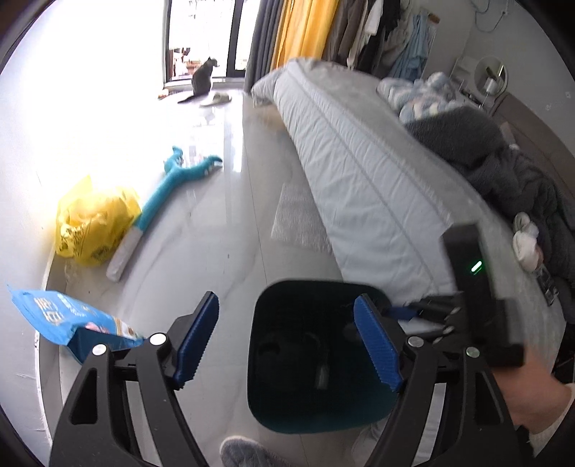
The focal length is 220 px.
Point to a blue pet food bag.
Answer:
(72, 323)

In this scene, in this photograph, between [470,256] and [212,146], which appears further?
[212,146]

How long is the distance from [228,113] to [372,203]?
124.1 centimetres

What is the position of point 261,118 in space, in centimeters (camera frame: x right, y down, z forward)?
(-15.0, -73.2, 121.1)

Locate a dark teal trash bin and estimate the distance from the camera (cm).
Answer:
[316, 359], 47.7 cm

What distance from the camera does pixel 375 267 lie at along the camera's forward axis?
34.1 centimetres

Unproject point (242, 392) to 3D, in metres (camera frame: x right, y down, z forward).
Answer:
(-0.102, 0.365, 0.423)

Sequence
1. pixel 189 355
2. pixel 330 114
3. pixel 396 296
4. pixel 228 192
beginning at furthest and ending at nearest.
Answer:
pixel 228 192
pixel 330 114
pixel 396 296
pixel 189 355

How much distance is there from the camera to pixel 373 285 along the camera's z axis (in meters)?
0.345

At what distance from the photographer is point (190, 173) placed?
30.35 inches

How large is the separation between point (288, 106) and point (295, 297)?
709 millimetres

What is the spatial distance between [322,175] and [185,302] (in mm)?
475

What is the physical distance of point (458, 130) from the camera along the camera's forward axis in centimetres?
25.6

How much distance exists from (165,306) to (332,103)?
0.687 meters

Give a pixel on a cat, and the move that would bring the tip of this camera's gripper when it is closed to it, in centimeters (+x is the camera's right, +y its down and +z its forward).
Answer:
[203, 79], offset (-63.8, -126.5, 117.2)

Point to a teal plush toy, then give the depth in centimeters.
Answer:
(161,194), 68.7 centimeters

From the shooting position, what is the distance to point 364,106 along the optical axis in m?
0.430

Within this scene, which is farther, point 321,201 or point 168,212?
point 168,212

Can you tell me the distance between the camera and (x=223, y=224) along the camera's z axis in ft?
2.295

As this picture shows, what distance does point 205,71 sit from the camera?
1268mm

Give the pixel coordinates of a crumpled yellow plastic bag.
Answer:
(93, 223)

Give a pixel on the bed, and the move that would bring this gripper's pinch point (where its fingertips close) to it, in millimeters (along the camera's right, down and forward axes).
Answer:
[359,172], offset (137, -155, 250)

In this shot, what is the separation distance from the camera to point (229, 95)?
1.422 meters
